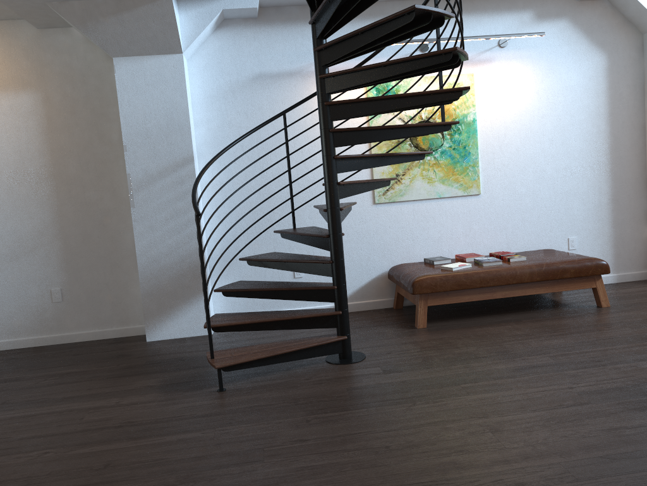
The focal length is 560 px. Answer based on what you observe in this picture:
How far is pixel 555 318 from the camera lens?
4.76 metres

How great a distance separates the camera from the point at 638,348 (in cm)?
382

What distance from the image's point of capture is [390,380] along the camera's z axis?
363cm

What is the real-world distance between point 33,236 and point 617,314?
17.2ft

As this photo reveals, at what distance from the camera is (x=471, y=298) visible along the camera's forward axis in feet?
16.0

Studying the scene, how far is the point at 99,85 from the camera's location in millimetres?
5173

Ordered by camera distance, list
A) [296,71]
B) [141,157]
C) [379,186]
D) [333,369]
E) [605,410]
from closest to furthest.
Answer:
[605,410] → [333,369] → [379,186] → [141,157] → [296,71]

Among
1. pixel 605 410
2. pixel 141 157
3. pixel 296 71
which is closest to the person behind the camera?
pixel 605 410

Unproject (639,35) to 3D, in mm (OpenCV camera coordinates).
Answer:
(3230, -2118, 5735)

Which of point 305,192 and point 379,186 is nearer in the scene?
point 379,186

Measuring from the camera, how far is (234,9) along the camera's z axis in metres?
4.98

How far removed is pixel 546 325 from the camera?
4.57m

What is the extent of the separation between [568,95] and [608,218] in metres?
1.35

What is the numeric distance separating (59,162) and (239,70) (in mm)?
1872

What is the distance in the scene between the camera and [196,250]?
16.8 ft

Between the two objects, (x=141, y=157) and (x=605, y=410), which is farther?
(x=141, y=157)

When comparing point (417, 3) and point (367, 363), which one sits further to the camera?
point (417, 3)

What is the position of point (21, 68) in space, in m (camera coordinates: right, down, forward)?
(-2.74, -1.59, 5.08)

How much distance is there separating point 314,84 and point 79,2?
2.12 m

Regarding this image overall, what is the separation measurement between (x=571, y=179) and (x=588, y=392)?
3.21 meters

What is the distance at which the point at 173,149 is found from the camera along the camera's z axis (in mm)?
5014

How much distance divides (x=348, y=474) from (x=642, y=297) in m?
4.01

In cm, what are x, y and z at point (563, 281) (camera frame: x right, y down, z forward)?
(213, 34, 496)
